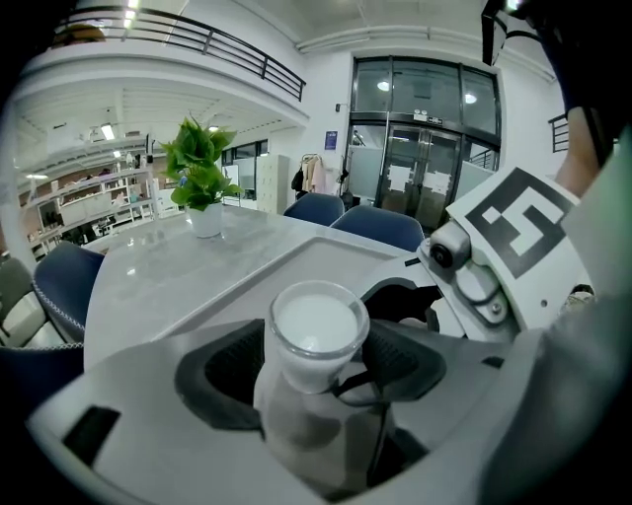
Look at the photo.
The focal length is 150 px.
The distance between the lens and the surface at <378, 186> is 322cm.
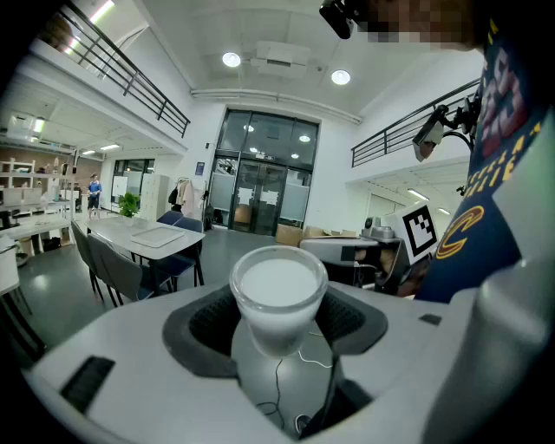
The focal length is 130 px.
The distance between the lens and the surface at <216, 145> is 404cm.
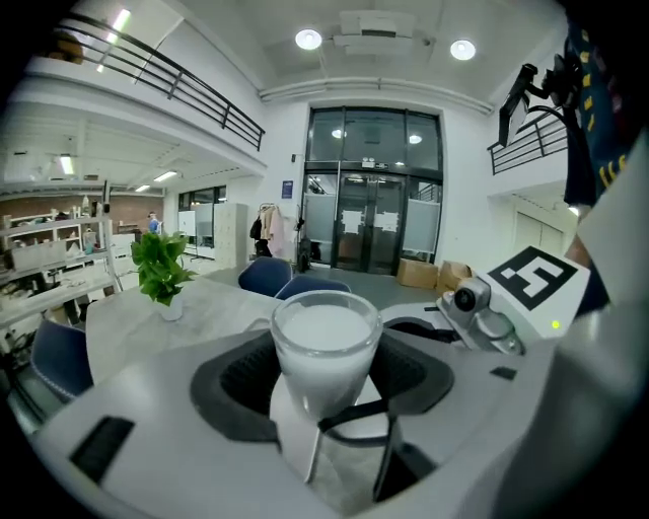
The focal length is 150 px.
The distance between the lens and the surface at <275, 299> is 67cm.
